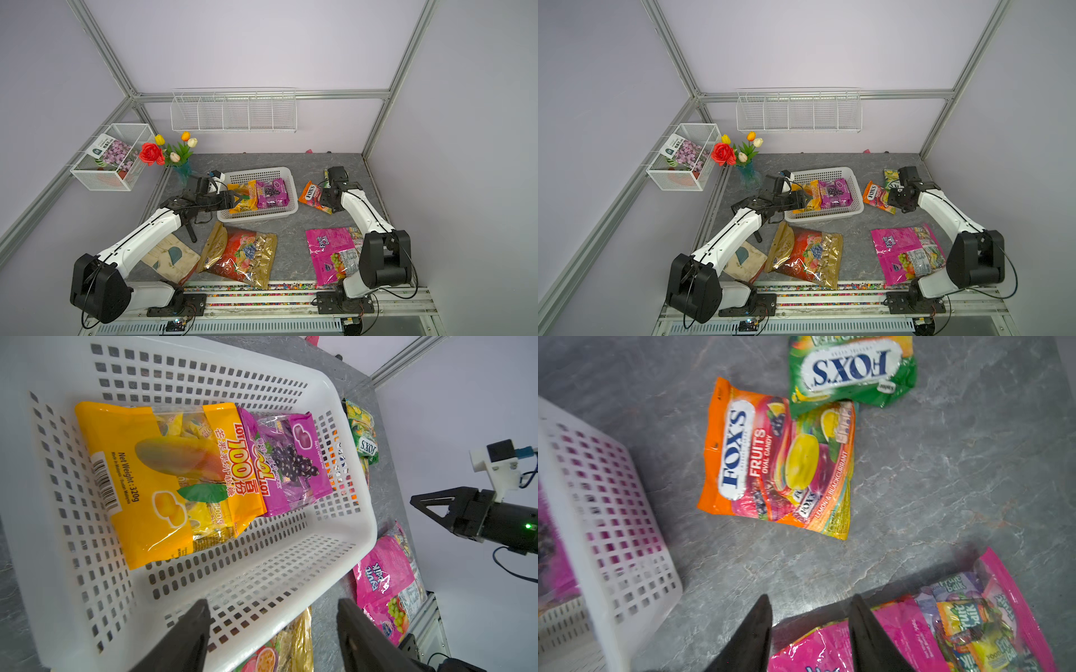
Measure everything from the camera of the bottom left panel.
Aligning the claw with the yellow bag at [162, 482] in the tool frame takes 9.8 cm left and 2.6 cm up.
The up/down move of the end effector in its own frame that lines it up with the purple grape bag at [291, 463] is 1.0 cm up.
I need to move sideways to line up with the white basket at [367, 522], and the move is 15.3 cm right.
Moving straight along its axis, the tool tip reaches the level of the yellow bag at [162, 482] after 9.7 cm.
